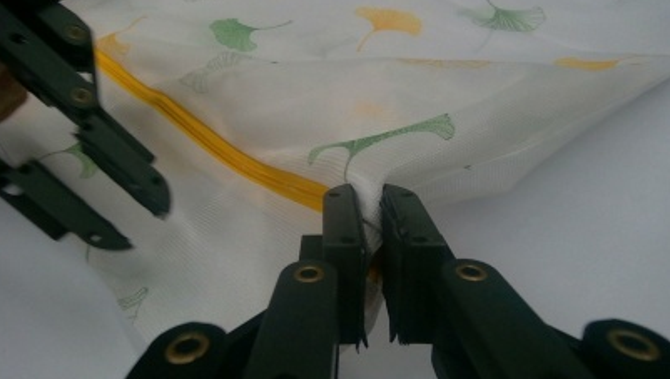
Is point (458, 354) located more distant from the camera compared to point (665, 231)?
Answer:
nope
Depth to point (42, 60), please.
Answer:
12.3 centimeters
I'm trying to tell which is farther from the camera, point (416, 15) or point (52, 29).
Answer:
point (416, 15)
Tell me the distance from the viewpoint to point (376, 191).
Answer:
12.0 centimeters
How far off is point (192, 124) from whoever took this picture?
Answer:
21.6 centimeters
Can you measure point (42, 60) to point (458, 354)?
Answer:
15.3 centimeters
